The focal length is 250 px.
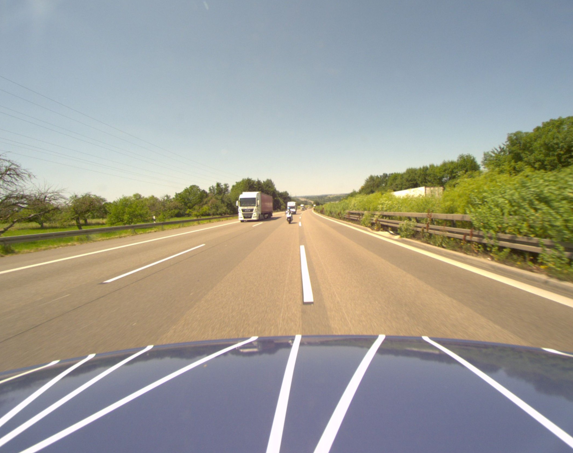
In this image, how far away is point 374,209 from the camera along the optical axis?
16.2 m

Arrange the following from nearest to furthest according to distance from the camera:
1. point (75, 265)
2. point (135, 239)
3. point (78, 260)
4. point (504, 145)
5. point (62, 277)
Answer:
point (62, 277) < point (75, 265) < point (78, 260) < point (135, 239) < point (504, 145)

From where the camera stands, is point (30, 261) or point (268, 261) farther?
point (30, 261)

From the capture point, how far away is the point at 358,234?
1500cm

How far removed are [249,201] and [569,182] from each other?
3142 centimetres

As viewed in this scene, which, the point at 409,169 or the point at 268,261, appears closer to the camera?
the point at 268,261

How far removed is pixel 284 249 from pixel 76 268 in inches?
271

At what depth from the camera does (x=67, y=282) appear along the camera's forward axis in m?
6.56

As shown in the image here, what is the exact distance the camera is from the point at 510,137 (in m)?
33.5

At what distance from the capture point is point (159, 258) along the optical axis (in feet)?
30.7

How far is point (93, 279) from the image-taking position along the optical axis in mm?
6807

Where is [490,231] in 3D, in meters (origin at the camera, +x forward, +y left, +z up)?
(5.81, -4.99, -0.13)

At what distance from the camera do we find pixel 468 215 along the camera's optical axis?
7.21 m

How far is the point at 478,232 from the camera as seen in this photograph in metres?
7.21

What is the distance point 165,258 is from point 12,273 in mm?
4083

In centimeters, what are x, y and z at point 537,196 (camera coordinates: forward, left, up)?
(483, -520, 63)

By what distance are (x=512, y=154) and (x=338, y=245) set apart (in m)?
45.2

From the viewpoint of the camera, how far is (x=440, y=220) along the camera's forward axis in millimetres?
8526

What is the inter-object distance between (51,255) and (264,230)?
11642 millimetres

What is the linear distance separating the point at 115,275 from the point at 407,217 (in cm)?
1125

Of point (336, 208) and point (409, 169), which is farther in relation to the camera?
point (409, 169)

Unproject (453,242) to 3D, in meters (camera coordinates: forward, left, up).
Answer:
(7.55, -5.25, -0.49)

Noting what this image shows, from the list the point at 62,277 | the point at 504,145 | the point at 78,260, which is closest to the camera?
the point at 62,277
